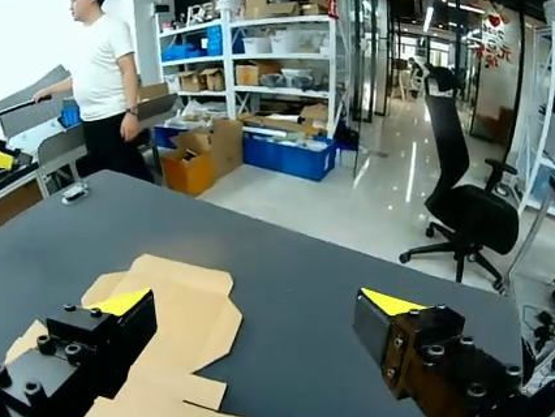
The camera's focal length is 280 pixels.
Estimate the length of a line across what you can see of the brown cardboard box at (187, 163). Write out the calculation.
True size ≈ 40.0 cm
Edges: (163, 168), (211, 159)
Apparent size = √((211 − 163)² + (168 − 159)²) = 49 px
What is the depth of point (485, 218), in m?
0.981
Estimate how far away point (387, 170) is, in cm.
241.5
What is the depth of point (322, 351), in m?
0.303
